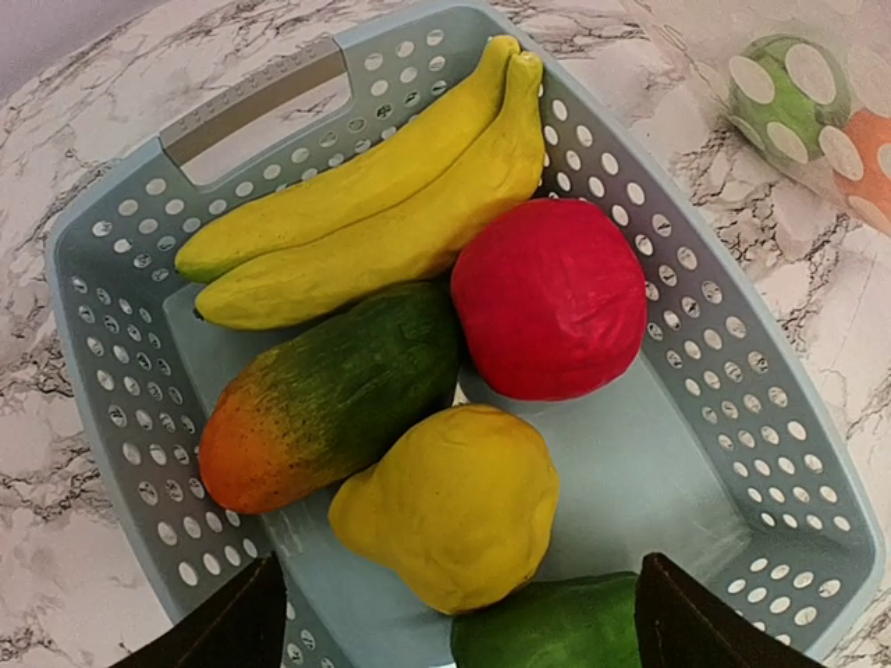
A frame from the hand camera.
If the fruit-filled basket seen at (706, 459) were picked up and set down at the round red plastic toy apple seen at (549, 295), it would have traveled across the image to the left.
In this shot, the vertical image direction of the fruit-filled basket seen at (706, 459) with respect to the round red plastic toy apple is down.
